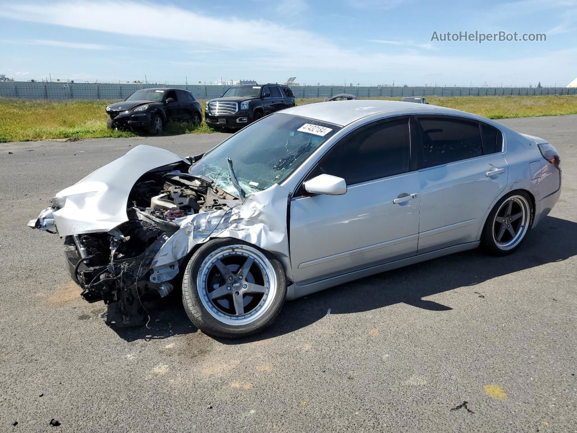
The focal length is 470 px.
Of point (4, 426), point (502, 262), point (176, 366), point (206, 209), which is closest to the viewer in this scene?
point (4, 426)

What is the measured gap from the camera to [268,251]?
11.4 feet

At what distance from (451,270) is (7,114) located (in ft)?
105

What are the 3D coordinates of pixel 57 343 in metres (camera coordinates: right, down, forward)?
(-1.63, 0.90, 3.28)

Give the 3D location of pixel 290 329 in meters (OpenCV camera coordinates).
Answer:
(0.02, 0.85, 3.50)

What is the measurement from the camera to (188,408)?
2648 millimetres

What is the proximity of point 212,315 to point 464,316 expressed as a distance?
1.98 metres

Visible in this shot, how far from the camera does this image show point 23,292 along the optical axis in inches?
160

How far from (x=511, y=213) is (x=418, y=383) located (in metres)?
2.75

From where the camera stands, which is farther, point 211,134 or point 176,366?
point 211,134

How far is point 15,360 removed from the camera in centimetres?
308

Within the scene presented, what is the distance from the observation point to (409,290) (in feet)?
13.5

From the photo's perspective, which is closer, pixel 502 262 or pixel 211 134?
pixel 502 262

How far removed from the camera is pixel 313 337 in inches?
133

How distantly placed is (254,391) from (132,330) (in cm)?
118

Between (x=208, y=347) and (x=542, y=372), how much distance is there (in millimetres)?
2206

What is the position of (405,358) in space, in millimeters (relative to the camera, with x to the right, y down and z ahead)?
(789, 956, 3125)

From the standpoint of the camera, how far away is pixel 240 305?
341 centimetres

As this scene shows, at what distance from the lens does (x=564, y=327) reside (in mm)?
3521

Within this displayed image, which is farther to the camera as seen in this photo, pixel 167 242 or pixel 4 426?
pixel 167 242

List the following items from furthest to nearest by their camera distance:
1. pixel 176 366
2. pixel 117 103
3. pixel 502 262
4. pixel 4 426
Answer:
pixel 117 103, pixel 502 262, pixel 176 366, pixel 4 426

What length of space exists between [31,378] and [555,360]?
339 cm

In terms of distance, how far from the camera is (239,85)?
20359mm
